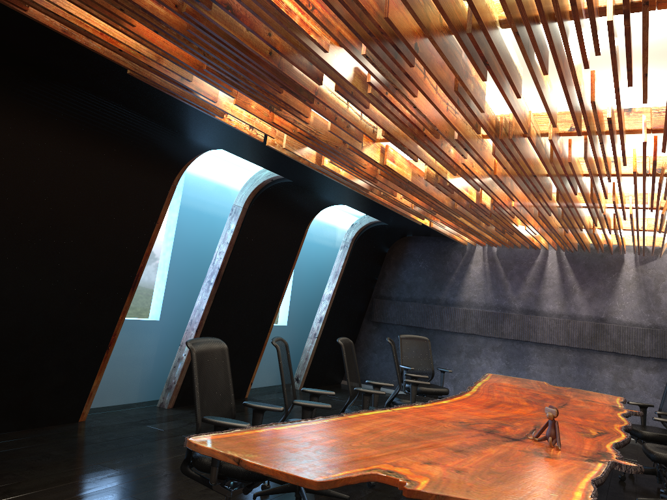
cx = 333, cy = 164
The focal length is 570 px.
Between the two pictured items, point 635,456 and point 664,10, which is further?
point 635,456

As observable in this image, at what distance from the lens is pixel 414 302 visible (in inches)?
443

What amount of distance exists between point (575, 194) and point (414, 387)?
2.78 meters

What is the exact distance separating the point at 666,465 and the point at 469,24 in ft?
15.9

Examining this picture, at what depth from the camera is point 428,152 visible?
4970 millimetres

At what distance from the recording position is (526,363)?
396 inches

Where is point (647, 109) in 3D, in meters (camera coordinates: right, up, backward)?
(2.39, 0.42, -4.35)

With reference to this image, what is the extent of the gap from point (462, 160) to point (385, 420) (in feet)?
7.72

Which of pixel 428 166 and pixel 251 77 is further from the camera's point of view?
pixel 428 166

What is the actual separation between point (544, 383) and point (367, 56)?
6445 mm

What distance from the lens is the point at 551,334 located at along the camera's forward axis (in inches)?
392

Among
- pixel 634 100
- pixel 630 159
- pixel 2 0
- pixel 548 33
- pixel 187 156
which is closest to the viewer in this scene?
pixel 548 33

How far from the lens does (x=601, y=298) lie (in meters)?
9.77

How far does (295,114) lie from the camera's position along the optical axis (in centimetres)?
435

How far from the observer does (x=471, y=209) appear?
7.32 m

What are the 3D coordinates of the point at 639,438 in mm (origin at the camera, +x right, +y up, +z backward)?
(3383, -3027, -6306)

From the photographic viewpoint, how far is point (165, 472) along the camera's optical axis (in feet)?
15.9

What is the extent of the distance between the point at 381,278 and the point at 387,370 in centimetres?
177

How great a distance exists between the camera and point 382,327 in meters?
11.4

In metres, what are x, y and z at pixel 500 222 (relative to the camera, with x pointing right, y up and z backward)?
(2.37, -0.82, -8.10)

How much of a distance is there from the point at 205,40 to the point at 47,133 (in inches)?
102

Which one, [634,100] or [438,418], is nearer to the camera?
[438,418]

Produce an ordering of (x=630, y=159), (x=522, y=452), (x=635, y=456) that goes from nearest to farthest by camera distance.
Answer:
(x=522, y=452) → (x=630, y=159) → (x=635, y=456)
